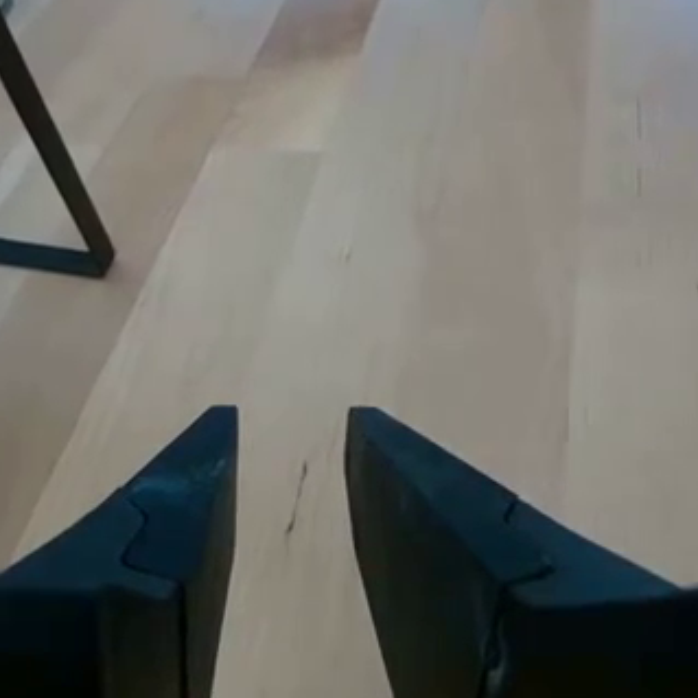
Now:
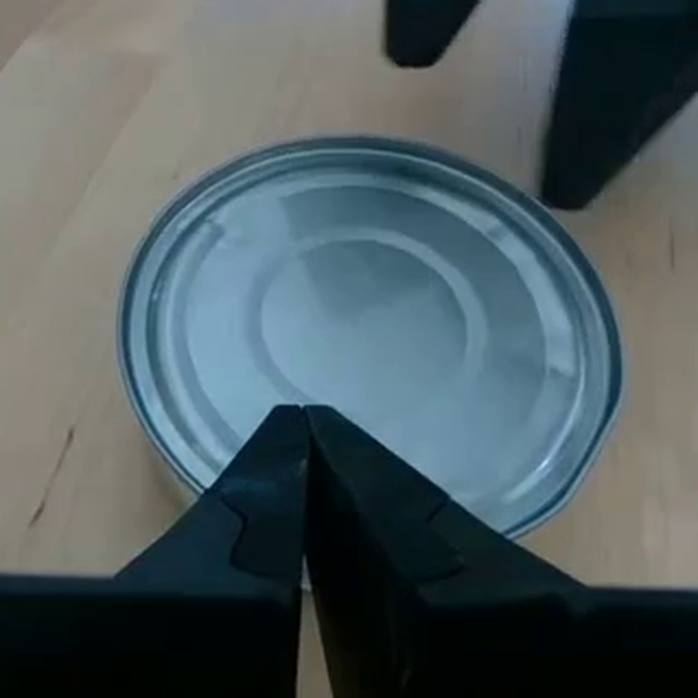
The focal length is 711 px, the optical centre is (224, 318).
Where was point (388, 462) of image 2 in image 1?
on the gripper
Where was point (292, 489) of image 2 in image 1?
on the gripper
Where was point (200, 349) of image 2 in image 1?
hidden
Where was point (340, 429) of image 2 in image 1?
on the gripper
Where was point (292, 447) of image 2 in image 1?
on the gripper
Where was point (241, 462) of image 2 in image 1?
on the gripper
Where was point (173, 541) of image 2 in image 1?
on the gripper
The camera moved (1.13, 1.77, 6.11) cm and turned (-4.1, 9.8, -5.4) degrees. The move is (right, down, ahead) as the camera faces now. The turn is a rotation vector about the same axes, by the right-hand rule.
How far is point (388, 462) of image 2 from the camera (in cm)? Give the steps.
Match in image 1: it moves with the camera, so can't triangulate
Depth by eye ≈ 8.4 cm
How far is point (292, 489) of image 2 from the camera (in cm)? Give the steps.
Match in image 1: it moves with the camera, so can't triangulate
Depth by eye ≈ 7.7 cm
